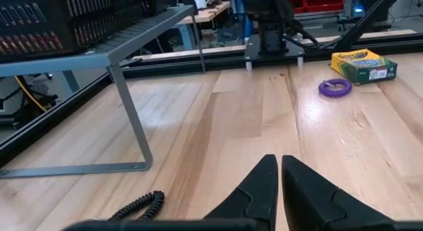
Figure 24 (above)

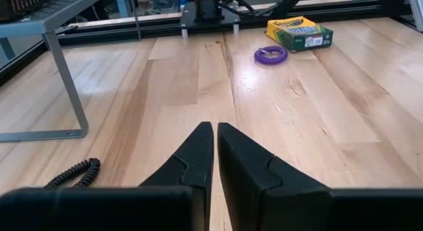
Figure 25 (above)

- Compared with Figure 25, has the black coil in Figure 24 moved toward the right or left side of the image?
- Right.
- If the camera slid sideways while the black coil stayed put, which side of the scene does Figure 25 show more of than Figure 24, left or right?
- Right.
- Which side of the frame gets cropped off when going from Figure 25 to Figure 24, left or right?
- Right.
